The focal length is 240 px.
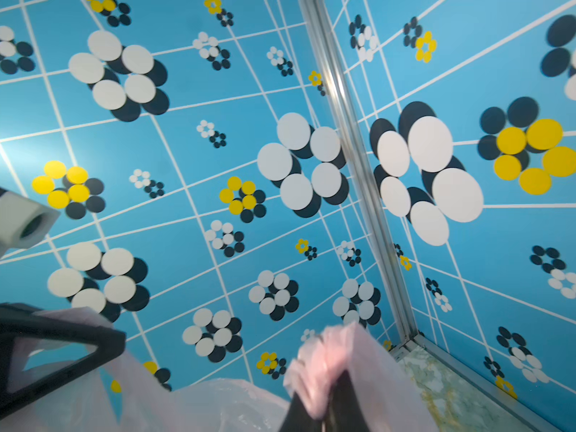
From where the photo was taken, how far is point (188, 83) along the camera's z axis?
1.624 feet

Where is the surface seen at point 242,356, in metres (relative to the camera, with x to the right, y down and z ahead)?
(-0.095, 0.288, 0.554)

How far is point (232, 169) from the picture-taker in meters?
0.53

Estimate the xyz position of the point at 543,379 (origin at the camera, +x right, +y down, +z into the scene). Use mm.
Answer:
(405, 245, 337)

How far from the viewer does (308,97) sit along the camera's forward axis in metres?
0.55

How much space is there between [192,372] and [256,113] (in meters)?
0.52

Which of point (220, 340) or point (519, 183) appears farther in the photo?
point (220, 340)

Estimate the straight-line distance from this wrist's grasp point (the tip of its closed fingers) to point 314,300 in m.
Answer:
0.52

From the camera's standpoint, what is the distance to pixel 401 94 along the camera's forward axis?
1.341 ft

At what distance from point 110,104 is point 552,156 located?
2.190ft

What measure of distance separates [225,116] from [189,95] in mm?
73

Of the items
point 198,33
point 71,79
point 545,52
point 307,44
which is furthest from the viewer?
point 307,44

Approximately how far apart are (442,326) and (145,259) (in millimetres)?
648

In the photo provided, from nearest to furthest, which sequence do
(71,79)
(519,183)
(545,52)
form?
1. (545,52)
2. (519,183)
3. (71,79)

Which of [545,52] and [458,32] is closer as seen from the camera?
[545,52]

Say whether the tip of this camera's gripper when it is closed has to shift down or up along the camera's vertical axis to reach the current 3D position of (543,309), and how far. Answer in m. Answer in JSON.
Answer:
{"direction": "down", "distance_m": 0.080}

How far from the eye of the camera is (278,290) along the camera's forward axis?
1.854ft

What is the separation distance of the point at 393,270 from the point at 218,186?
46.9 cm

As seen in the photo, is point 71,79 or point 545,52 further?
point 71,79

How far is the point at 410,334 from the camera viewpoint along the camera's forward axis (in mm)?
626

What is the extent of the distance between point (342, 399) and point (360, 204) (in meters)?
0.57

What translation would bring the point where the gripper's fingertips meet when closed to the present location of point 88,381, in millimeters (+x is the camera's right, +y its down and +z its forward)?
(-162, 69, 114)

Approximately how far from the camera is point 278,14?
0.53 m

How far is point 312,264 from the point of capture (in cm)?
58.1

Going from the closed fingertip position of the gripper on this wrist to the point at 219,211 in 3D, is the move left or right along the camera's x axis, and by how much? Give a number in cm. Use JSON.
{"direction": "left", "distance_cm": 14.9}

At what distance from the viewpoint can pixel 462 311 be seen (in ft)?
1.48

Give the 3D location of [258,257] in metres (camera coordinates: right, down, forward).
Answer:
(-0.060, 0.086, 0.549)
